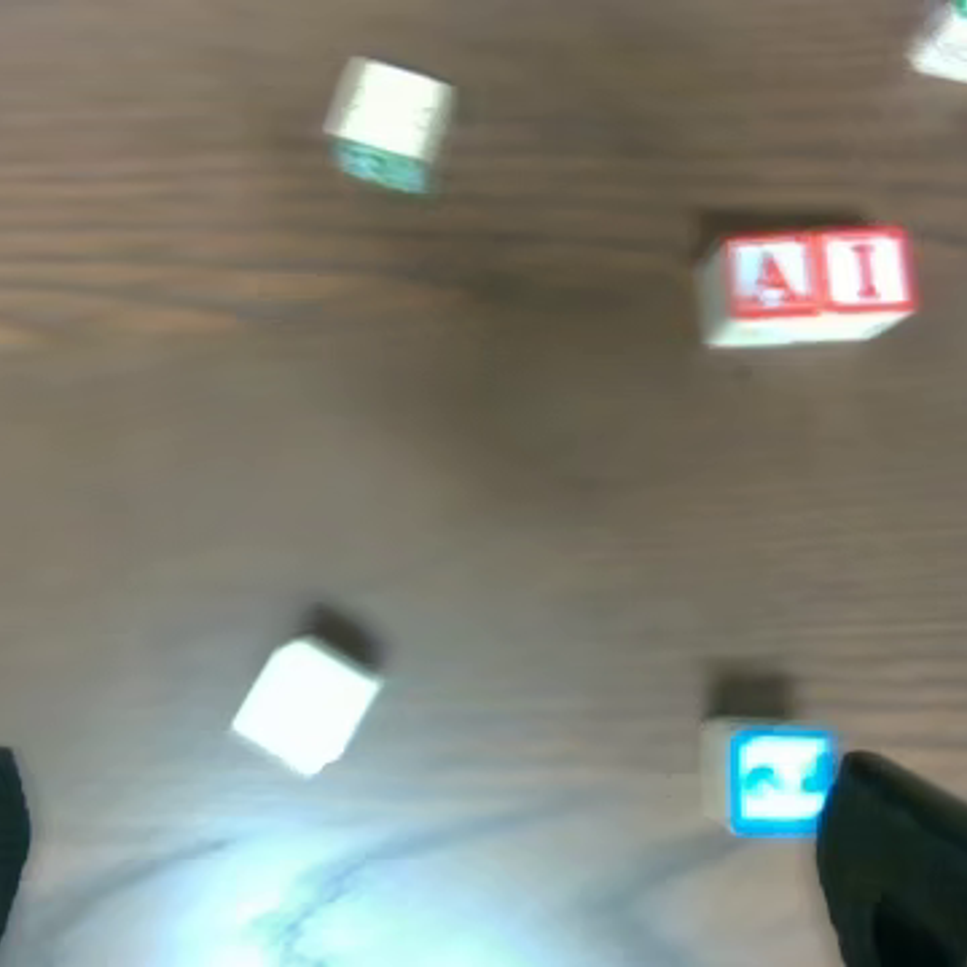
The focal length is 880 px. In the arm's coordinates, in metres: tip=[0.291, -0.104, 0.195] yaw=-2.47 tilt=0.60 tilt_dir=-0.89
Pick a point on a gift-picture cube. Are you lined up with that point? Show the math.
Gift-picture cube: pixel (954, 38)
Spot straight below the gripper: (417, 668)
Gap right in the image ≈ 0.190 m
Gap up in the image ≈ 0.223 m
Image right, in the arm's axes = (cos(yaw), sin(yaw)) = (cos(-2.47), sin(-2.47)) = (-0.783, -0.622)
Image up, in the arm's axes = (-sin(yaw), cos(yaw)) = (0.622, -0.783)
Move = gap right × image right + gap up × image up = 0.190 × (-0.783, -0.622) + 0.223 × (0.622, -0.783) = (-0.010, -0.293) m
New position = tip + move = (0.291, -0.104) + (-0.010, -0.293) = (0.281, -0.397) m
Distance to move = √((-0.010)² + (-0.293)²) = 0.293 m
Lined up (within 0.02 m)? 0.293 ≥ 0.02, so no
